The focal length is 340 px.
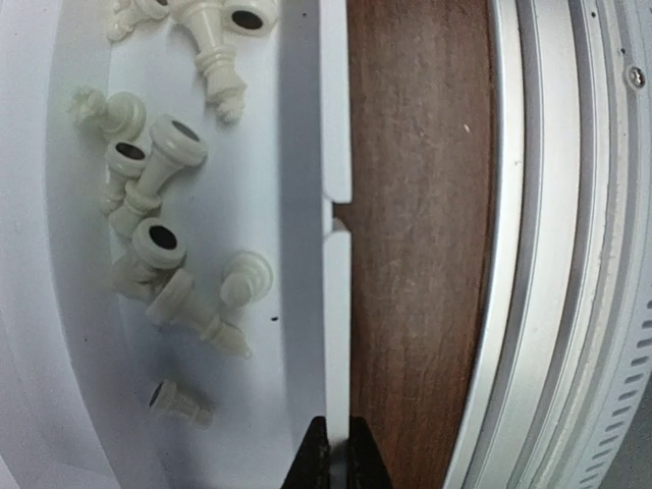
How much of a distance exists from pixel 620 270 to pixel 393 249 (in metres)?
0.11

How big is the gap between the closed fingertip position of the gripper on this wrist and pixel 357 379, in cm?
3.2

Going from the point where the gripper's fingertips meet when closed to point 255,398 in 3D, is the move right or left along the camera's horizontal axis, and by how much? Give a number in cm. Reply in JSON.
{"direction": "left", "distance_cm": 3.0}

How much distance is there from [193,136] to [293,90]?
34 mm

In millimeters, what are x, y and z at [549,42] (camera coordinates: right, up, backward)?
(86, 85, -101)

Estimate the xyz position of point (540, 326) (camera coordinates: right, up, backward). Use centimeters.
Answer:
(8.6, -3.0, -12.3)

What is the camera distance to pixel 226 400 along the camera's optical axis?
0.12 metres

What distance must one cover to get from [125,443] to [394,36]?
0.597ft

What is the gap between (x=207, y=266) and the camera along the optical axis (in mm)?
105

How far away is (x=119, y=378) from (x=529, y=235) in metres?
0.16

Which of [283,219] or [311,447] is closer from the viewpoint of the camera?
[311,447]

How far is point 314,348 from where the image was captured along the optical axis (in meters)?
0.11

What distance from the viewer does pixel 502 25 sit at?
100 millimetres

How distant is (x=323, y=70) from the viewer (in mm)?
61

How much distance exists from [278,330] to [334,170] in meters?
0.06

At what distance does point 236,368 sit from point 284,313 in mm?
28

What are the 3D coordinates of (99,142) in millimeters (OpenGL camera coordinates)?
(-78, 37, -92)

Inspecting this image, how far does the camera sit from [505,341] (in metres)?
0.12

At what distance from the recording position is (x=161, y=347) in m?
0.11

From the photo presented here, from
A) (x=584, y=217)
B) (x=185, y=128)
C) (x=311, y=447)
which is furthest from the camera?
(x=584, y=217)

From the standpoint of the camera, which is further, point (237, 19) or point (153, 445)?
point (153, 445)

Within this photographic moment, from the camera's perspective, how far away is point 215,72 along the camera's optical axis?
0.09 m

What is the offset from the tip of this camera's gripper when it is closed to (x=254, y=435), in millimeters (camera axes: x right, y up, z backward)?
(-32, -17, -25)

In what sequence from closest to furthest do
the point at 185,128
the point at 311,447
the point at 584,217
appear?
the point at 311,447 → the point at 185,128 → the point at 584,217

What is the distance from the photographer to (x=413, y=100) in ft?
0.35

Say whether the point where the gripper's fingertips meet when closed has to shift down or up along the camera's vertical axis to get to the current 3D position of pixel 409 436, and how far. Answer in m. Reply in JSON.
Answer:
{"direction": "down", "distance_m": 0.025}

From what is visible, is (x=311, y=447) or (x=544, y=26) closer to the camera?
(x=311, y=447)
